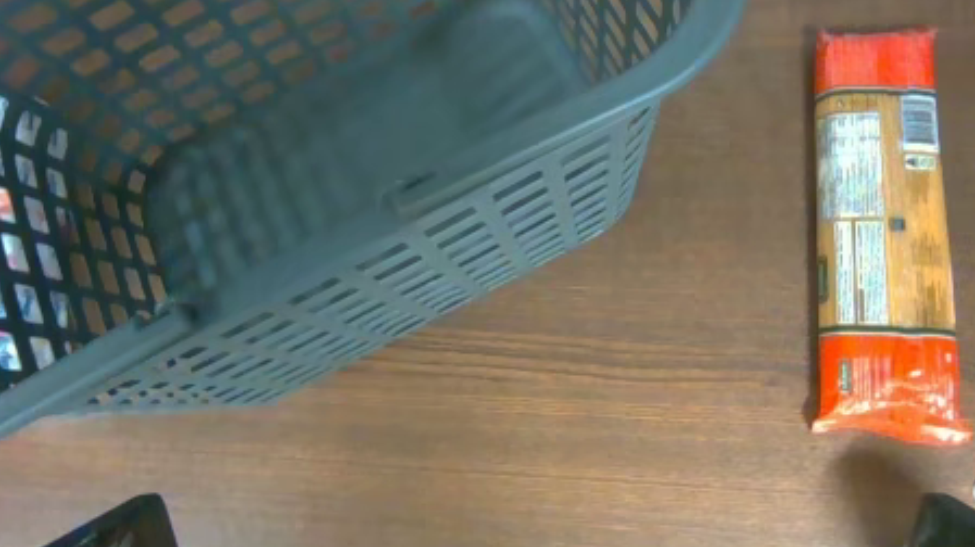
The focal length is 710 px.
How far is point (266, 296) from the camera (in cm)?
27.6
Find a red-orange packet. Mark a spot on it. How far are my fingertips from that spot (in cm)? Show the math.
Where the fingertips would meet: at (548, 532), depth ≈ 9.5 cm
Red-orange packet: at (887, 317), depth ≈ 47.6 cm
Ahead = object depth − fingertip depth = 47.6 − 9.5 = 38.1 cm
Right of the fingertips ≈ 22.9 cm
Down from the fingertips ≈ -0.5 cm
Total distance = √(ahead² + right² + down²) = √(38.1² + 22.9² + (-0.5)²) = 44.5 cm
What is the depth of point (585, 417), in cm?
51.1
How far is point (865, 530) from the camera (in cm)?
47.0
